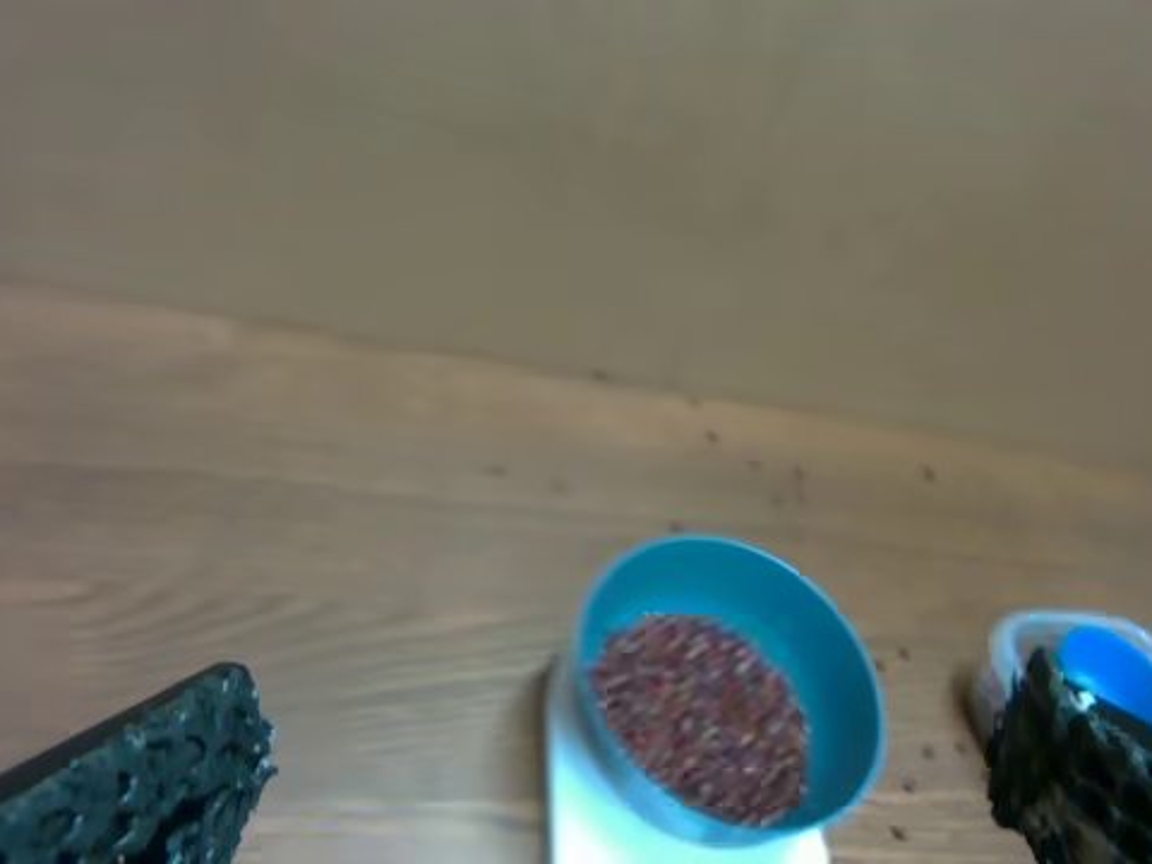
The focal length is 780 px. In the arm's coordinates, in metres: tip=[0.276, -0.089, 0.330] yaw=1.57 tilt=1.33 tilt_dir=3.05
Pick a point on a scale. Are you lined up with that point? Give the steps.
Scale: at (610, 824)
Spot straight below the gripper: below the picture
Gap right in the picture ≈ 0.094 m
Gap up in the picture ≈ 0.120 m
Picture right, in the arm's axes = (cos(yaw), sin(yaw)) = (cos(1.57), sin(1.57)) = (0.001, 1.000)
Picture up, in the arm's axes = (-sin(yaw), cos(yaw)) = (-1.000, 0.001)
Move = gap right · picture right + gap up · picture up = 0.094 · (0.001, 1.000) + 0.120 · (-1.000, 0.001) = (-0.120, 0.094) m
New position = tip + move = (0.276, -0.089) + (-0.120, 0.094) = (0.156, 0.005) m
Length of the move = √((-0.120)² + 0.094²) = 0.152 m
Lined up (within 0.02 m)? 0.152 ≥ 0.02, so no
